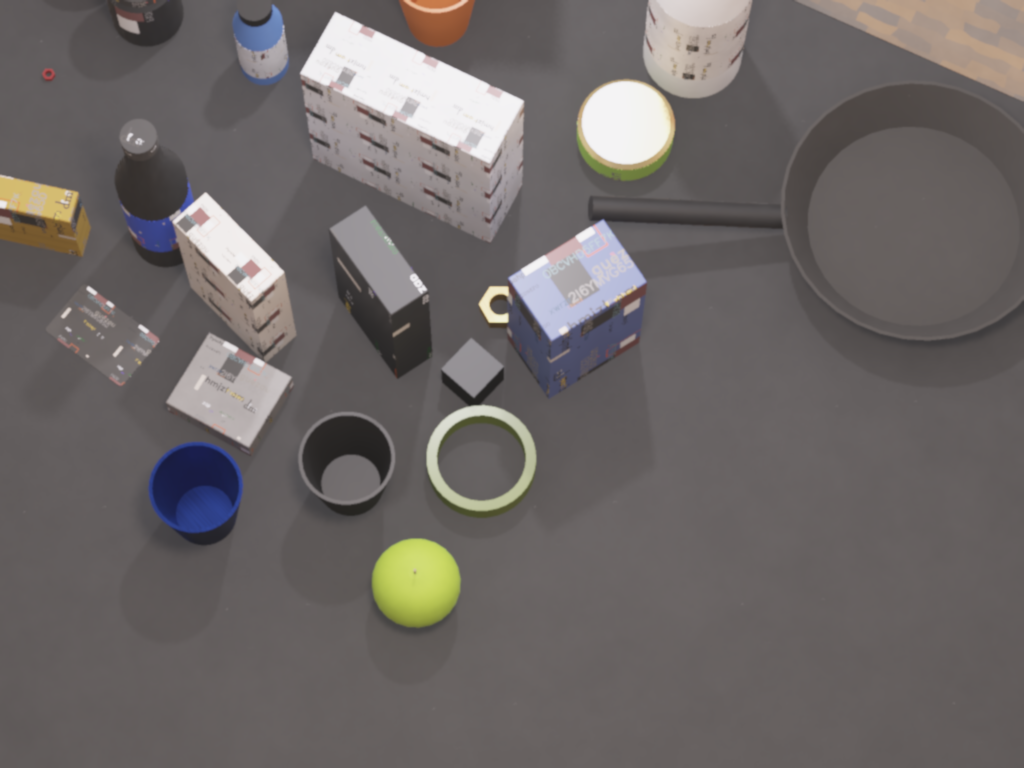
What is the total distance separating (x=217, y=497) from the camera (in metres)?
2.707

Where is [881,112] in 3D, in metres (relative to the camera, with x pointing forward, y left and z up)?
(2.797, -0.325, 0.239)

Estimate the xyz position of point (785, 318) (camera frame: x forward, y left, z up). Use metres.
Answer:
(2.762, -0.238, 0.057)

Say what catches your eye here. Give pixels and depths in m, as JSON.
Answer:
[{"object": "bottle", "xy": [260, 41], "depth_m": 2.739}, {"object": "nut", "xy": [486, 304], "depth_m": 2.747}]

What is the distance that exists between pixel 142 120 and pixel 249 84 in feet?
0.895

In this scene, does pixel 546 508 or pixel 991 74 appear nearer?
pixel 546 508

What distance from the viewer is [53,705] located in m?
2.656

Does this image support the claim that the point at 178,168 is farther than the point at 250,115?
No

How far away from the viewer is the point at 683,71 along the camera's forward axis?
277.0 centimetres

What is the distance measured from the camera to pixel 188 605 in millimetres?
2683

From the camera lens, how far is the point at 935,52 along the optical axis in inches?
138.52

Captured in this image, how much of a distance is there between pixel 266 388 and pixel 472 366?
177mm

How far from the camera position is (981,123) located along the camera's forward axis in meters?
2.789

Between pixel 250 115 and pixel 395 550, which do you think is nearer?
pixel 395 550

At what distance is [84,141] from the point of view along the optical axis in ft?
9.217

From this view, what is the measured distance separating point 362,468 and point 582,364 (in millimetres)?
208

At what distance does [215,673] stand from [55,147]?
0.498m

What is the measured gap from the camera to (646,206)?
107.13 inches
